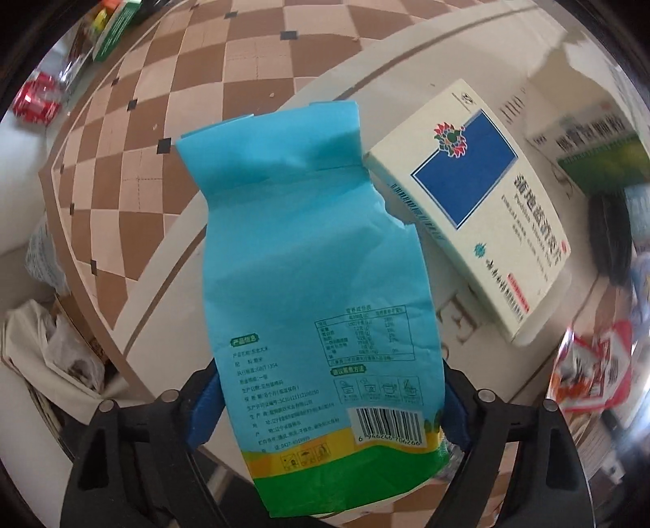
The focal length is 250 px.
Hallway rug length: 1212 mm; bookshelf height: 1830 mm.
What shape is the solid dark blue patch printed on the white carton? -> The dark blue patch is a rectangle.
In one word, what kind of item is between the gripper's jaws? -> Bag
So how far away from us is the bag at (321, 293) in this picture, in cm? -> roughly 8.6 centimetres
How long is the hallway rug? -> 1212 mm
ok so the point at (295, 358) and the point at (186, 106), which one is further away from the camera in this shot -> the point at (186, 106)
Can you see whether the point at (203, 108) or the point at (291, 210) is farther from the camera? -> the point at (203, 108)
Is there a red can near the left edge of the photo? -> Yes, there is.
